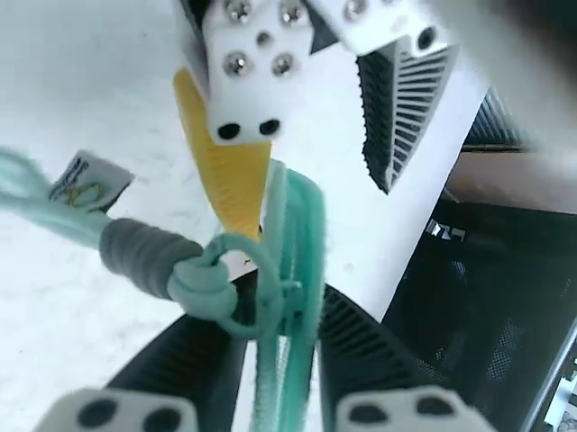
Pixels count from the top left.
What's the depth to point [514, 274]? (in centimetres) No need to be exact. 56 centimetres
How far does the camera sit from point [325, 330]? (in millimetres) 105 millimetres
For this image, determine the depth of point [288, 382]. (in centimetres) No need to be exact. 11 centimetres
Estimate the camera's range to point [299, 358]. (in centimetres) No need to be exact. 11 centimetres
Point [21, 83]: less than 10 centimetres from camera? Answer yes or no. no
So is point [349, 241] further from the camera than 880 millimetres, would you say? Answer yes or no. no
